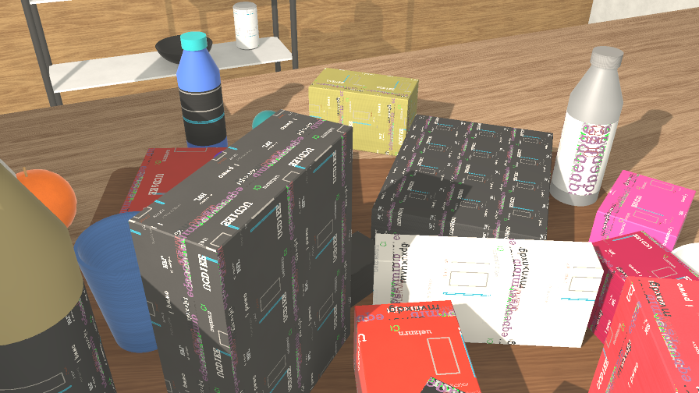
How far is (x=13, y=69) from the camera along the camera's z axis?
255.7 cm

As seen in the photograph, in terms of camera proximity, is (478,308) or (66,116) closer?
(478,308)

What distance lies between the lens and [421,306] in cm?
48.8

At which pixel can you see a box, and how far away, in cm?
(466, 182), 65.0 cm

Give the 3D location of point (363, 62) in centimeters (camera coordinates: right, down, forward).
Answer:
(2.3, -22.7, 107.5)

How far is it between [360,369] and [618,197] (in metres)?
0.346

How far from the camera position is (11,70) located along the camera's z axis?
255.5cm

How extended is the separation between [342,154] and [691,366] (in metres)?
0.242

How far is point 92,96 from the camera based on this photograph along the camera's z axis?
273.1 cm

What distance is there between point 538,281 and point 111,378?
12.82 inches

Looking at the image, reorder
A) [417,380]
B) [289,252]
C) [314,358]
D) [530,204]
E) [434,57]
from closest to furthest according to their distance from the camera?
[289,252] → [417,380] → [314,358] → [530,204] → [434,57]

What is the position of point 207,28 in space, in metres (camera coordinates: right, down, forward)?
(-0.621, -0.733, 2.765)

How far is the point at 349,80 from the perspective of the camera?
81.1cm

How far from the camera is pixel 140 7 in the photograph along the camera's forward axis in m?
2.616

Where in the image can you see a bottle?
(200,93)

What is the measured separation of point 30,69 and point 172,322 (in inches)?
101.24

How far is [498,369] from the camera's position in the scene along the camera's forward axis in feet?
1.720

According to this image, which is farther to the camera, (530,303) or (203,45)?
(203,45)

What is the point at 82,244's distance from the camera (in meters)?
0.506
